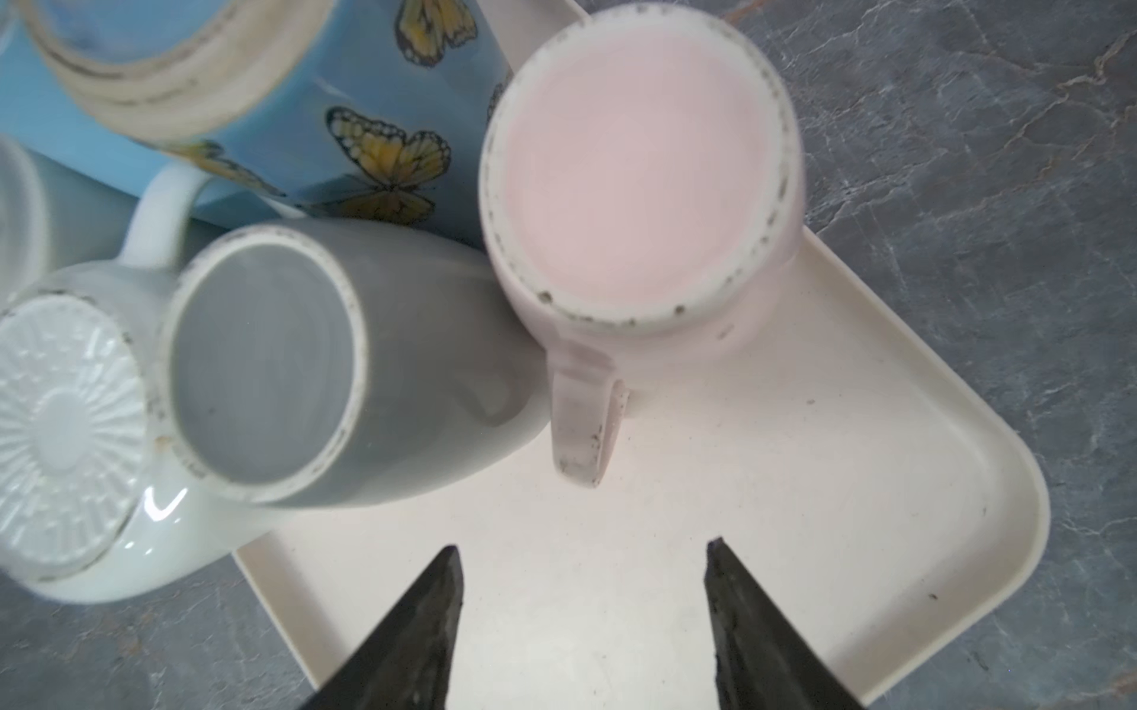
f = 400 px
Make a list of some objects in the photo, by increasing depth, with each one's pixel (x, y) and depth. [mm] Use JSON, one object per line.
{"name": "pink mug", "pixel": [642, 186], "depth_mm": 67}
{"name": "white mug", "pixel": [304, 362], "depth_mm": 79}
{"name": "blue butterfly mug", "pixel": [380, 110], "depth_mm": 90}
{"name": "white tray", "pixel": [883, 506], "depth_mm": 146}

